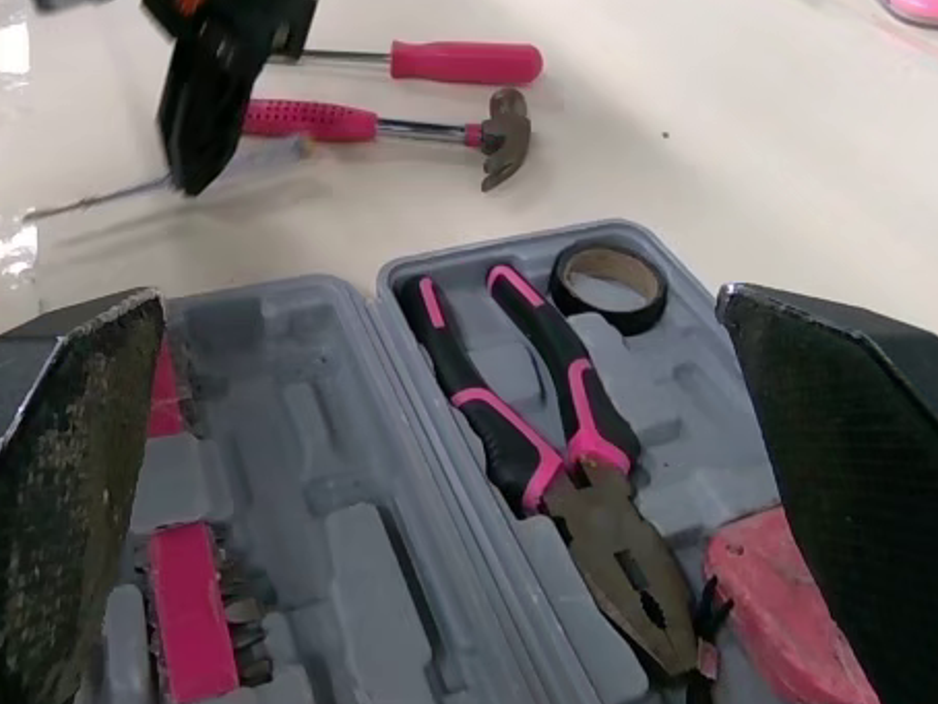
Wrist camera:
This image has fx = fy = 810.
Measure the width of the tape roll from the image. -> roughly 4.3 cm
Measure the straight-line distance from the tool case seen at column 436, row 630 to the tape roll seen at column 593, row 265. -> roughly 15.9 cm
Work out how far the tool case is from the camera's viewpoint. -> roughly 20.8 cm
